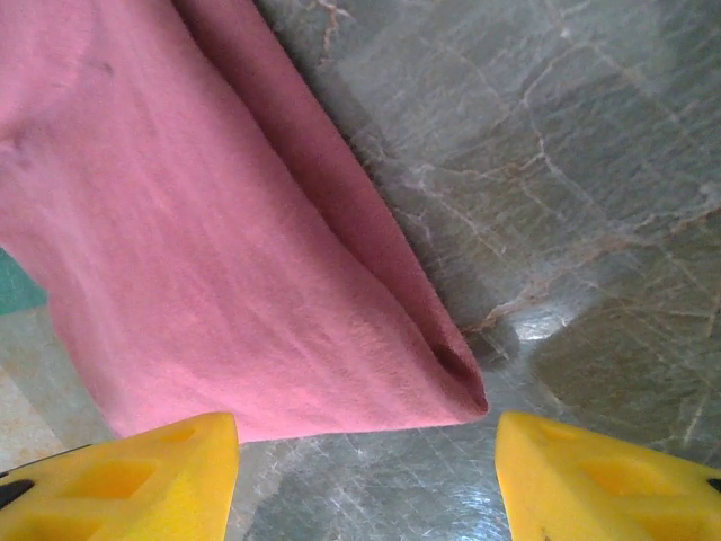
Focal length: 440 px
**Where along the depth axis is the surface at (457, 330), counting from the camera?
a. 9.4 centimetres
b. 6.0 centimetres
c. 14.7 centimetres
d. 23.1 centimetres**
a. 9.4 centimetres

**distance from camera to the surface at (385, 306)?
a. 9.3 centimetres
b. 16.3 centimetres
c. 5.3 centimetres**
a. 9.3 centimetres

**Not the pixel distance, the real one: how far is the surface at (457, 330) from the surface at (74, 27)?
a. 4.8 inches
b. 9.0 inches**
a. 4.8 inches

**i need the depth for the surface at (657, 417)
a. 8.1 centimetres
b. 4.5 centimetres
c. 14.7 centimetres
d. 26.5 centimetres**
a. 8.1 centimetres

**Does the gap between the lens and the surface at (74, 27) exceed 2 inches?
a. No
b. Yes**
b. Yes

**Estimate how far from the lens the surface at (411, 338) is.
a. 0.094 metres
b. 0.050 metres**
a. 0.094 metres

